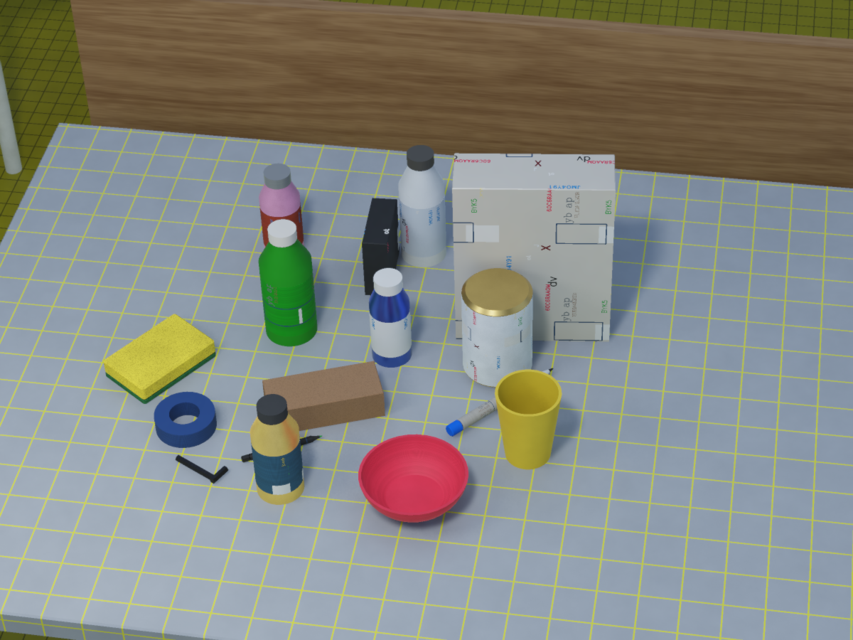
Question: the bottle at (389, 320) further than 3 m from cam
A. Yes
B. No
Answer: B.

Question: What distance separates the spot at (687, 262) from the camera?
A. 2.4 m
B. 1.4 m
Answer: A.

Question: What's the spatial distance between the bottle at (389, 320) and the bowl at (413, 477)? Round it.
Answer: 0.2 m

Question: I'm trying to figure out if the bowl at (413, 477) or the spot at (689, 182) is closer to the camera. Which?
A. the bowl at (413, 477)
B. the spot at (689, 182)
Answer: A.

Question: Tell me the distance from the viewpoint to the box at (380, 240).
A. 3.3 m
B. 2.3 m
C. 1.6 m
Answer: B.

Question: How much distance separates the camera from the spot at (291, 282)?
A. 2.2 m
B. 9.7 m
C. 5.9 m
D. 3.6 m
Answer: A.

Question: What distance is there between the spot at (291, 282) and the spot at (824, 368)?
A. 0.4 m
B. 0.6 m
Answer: B.

